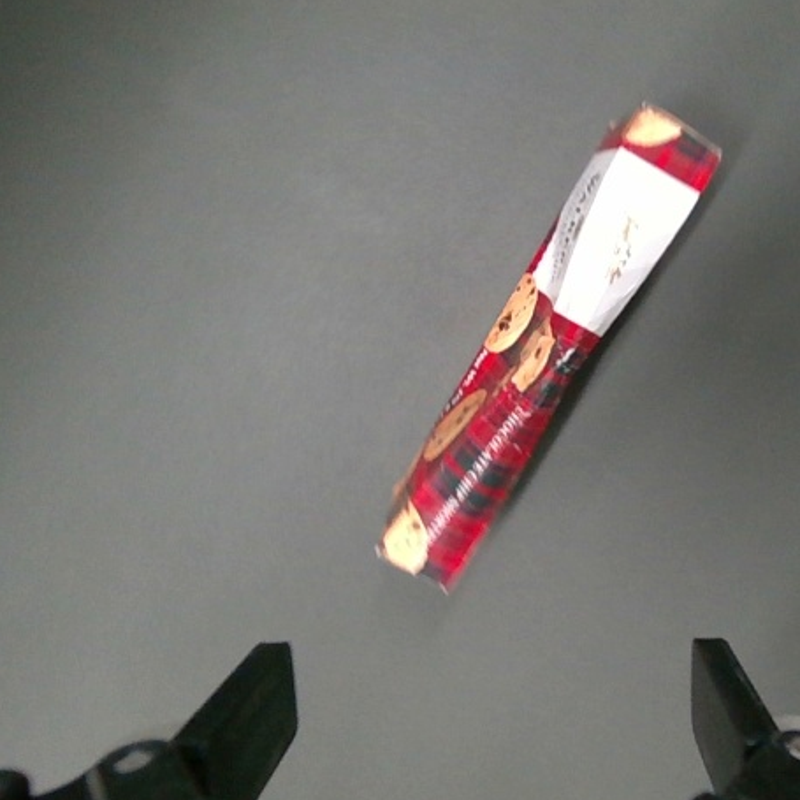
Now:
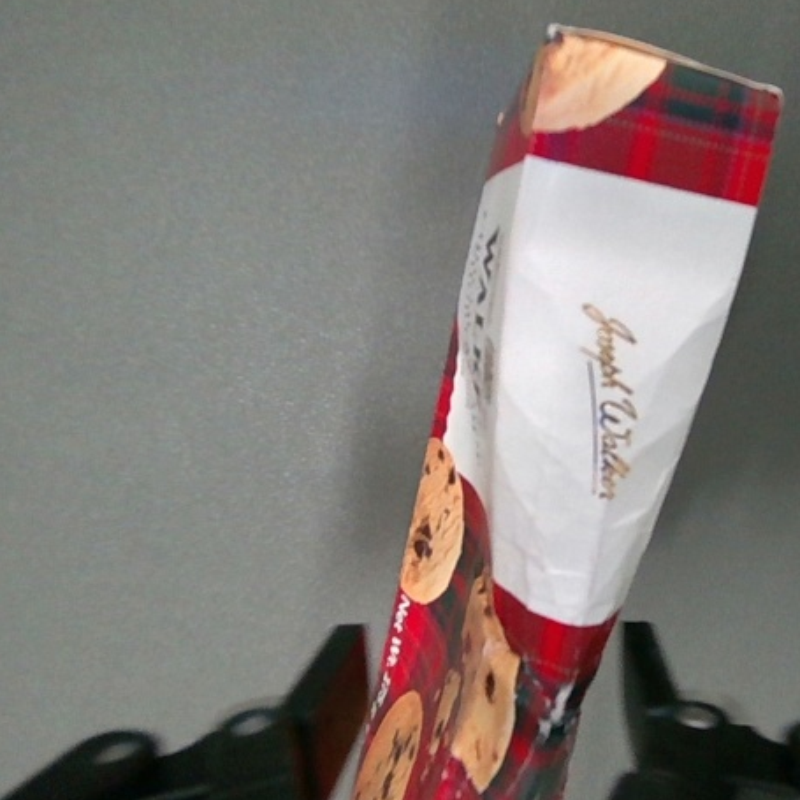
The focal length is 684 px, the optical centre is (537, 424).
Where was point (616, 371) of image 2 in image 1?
[627, 237]
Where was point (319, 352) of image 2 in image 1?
[481, 208]
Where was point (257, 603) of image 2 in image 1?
[404, 328]
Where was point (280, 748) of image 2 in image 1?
on the gripper
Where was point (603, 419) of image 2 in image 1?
[617, 254]
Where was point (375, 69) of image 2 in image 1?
[555, 79]
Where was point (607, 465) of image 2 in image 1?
[613, 271]
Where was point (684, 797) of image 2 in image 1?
on the gripper
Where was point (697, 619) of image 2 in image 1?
[625, 412]
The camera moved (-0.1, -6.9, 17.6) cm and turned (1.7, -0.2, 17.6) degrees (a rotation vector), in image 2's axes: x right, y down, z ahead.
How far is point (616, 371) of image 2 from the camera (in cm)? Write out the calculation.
Same point in image 1: (627, 237)
Lens distortion: small
Corrected for the turn = (627, 237) rotated by (-1.7, 0.2, -17.6) degrees = (571, 240)
Parallax in y = 240 - 371 = -131 px
Pixels from centre = 240 - 424 = -184 px
Depth = (focal length × move down - pixels from centre × move ahead) / parallax = (684 × (-6.9) - (-184) × 17.6) / (-131) = (-4719.6 - (-3238.4)) / (-131) = -1481.2 / (-131) = 11.3 cm
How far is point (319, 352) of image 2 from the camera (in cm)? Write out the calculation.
Same point in image 1: (481, 208)
Lens distortion: small
Corrected for the turn = (481, 208) rotated by (-1.7, 0.2, -17.6) degrees = (425, 256)
Parallax in x = 425 - 319 = 106 px
Pixels from centre = 425 - 537 = -112 px
Depth = (focal length × move right - pixels from centre × move ahead) / parallax = (684 × (-0.1) - (-112) × 17.6) / 106 = (-68.4 - (-1971.2)) / 106 = 1902.8 / 106 = 18.0 cm
